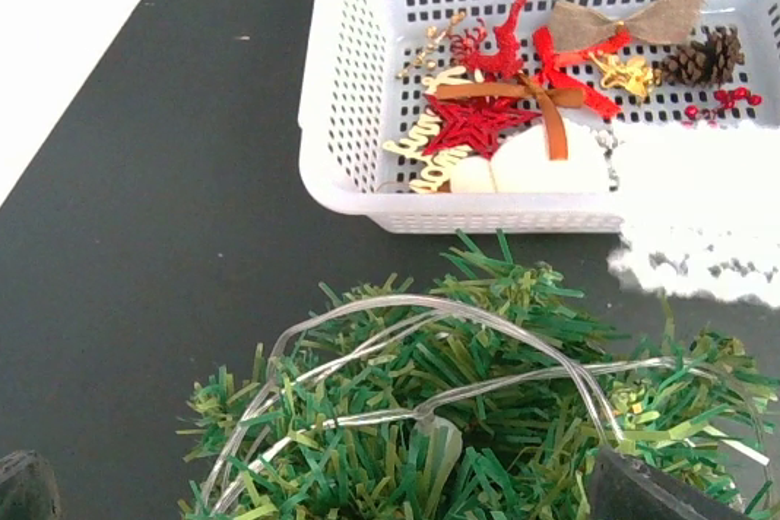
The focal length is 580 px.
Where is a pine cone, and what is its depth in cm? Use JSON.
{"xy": [707, 63], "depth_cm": 41.1}
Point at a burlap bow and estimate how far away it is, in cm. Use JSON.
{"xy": [577, 27], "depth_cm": 44.6}
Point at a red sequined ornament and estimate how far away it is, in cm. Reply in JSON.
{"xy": [473, 121], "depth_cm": 43.6}
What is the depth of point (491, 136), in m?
0.43
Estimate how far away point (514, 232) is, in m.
0.40
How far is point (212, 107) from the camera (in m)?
0.52
